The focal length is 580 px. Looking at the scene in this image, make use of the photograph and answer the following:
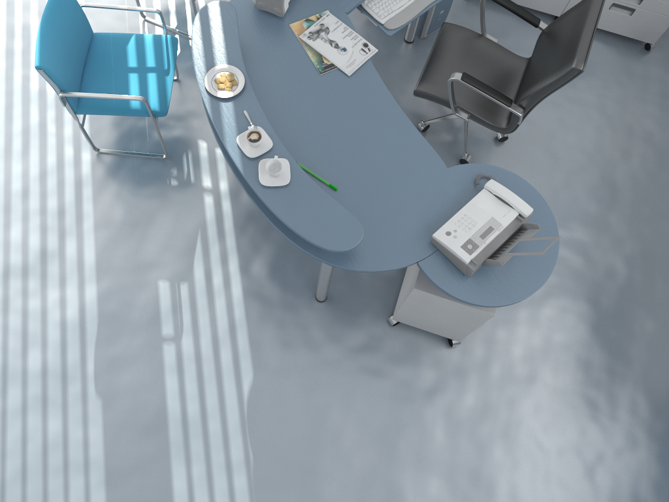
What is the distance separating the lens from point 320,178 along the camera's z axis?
7.70 ft

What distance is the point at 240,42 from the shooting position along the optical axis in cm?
257

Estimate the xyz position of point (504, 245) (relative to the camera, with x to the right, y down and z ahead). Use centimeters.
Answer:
(67, -2, 228)

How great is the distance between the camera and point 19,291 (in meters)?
2.87

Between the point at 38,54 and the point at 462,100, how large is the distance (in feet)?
6.52

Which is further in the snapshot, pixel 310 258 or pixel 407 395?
pixel 310 258

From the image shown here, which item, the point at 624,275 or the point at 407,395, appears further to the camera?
the point at 624,275

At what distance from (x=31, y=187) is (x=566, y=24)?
9.18ft

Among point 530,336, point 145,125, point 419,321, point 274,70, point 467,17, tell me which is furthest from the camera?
point 467,17

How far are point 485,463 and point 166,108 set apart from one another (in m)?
2.30

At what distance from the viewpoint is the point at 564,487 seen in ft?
8.98

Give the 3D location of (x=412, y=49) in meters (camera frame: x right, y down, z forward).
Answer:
(0.48, -1.24, 3.57)

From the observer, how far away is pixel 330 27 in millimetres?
2623

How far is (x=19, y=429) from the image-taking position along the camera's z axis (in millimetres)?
2645

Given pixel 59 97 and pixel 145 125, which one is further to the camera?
pixel 145 125

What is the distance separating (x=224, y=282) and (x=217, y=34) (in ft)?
3.93

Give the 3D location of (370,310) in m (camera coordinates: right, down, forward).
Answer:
(0.18, 0.31, 2.97)

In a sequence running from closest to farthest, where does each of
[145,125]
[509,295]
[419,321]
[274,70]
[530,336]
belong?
[509,295] < [274,70] < [419,321] < [530,336] < [145,125]

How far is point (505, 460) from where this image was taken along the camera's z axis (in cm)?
276

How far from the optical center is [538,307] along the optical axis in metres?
3.04

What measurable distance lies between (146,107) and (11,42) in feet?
3.99

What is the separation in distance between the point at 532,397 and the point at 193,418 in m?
1.66

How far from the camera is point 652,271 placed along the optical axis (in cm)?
317
